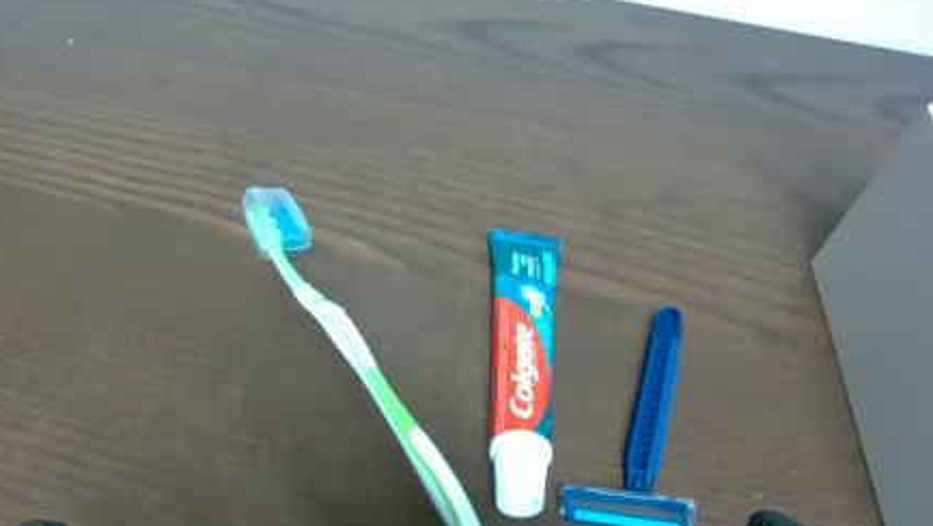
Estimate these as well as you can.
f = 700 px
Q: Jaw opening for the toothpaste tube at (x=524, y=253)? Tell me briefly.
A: Looks like 2.1 cm.
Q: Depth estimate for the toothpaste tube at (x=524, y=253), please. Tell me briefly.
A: About 31.8 cm from the camera.
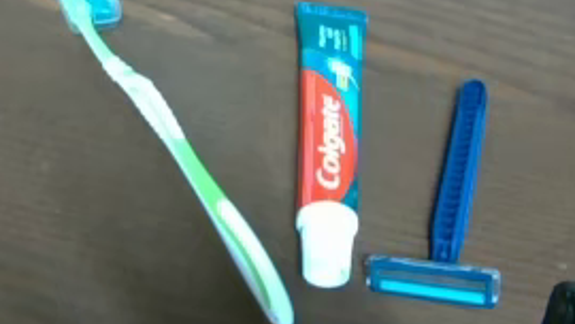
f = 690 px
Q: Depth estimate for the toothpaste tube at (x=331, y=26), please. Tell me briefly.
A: About 31.8 cm from the camera.
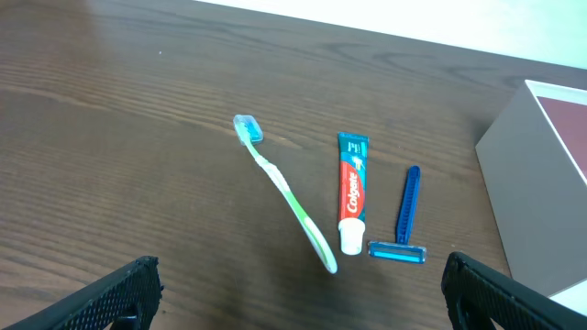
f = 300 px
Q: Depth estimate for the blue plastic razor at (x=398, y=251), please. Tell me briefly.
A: About 24.2 cm from the camera.
